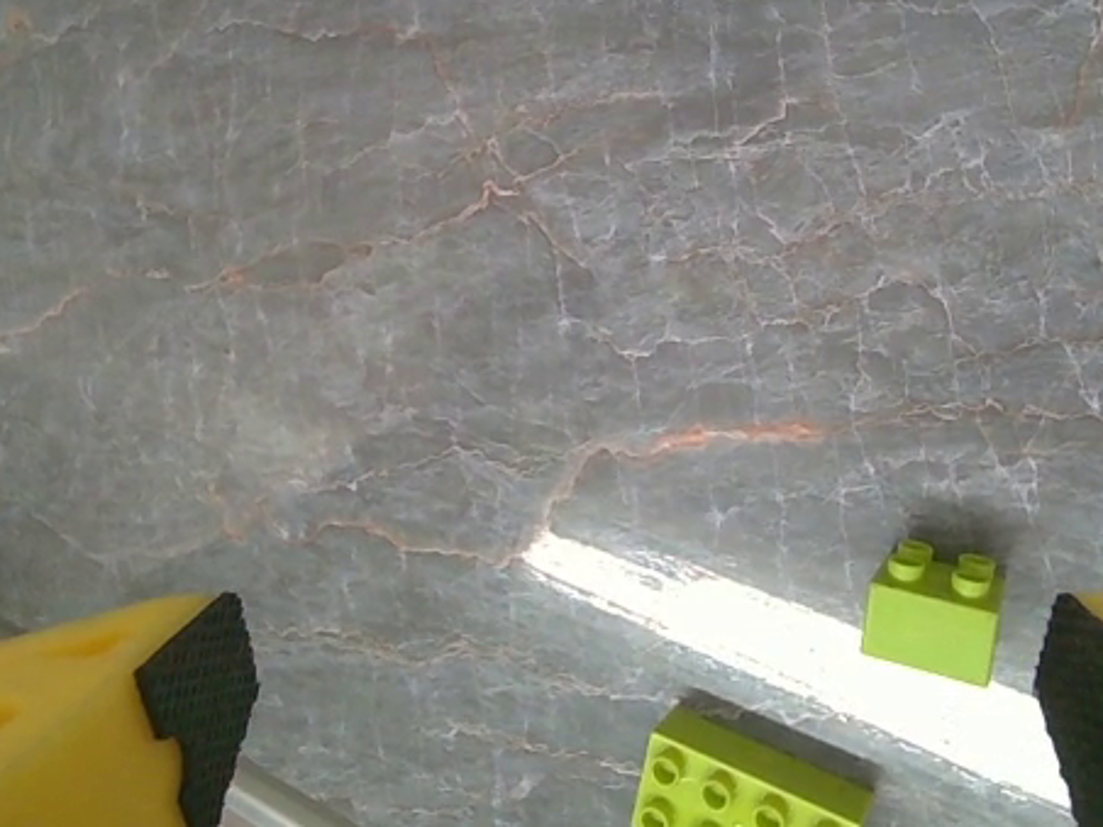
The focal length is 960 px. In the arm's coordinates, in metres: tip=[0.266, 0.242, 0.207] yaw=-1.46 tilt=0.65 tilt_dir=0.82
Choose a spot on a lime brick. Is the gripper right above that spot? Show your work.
Lime brick: pixel (735, 803)
Where the gripper would land: (944, 416)
Offset right in the image ≈ -0.056 m
Offset up in the image ≈ -0.112 m
Image right, in the arm's axes = (cos(yaw), sin(yaw)) = (cos(-1.46), sin(-1.46)) = (0.111, -0.994)
Image up, in the arm's axes = (-sin(yaw), cos(yaw)) = (0.994, 0.111)
Move = offset right × image right + offset up × image up = -0.056 × (0.111, -0.994) + (-0.112) × (0.994, 0.111) = (-0.118, 0.043) m
New position = tip + move = (0.266, 0.242) + (-0.118, 0.043) = (0.148, 0.285) m
Length of the move = √((-0.118)² + 0.043²) = 0.126 m
Lined up (within 0.02 m)? 0.126 ≥ 0.02, so no
